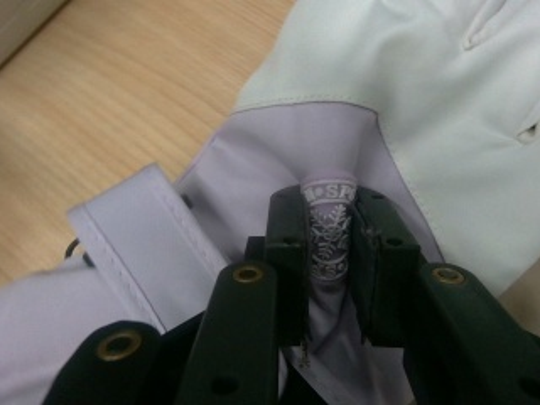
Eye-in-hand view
Find the small woven label and give the pixel.

[328, 240]

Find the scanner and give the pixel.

not found

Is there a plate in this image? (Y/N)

N

